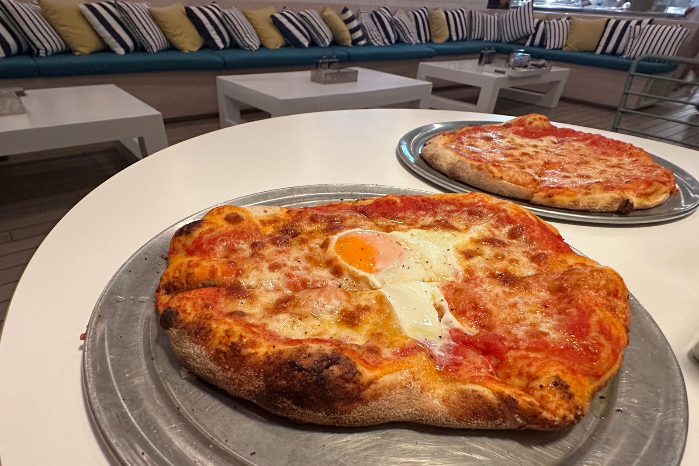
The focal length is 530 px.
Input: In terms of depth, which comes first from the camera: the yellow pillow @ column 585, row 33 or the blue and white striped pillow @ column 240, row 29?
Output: the blue and white striped pillow
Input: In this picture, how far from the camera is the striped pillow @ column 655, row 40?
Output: 412 centimeters
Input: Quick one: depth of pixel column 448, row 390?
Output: 93 centimeters
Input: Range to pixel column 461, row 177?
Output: 133 centimeters
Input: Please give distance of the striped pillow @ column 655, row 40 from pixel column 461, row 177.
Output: 376 centimeters
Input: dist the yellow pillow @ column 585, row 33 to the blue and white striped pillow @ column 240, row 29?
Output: 286 centimeters
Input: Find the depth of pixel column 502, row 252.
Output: 109 centimeters
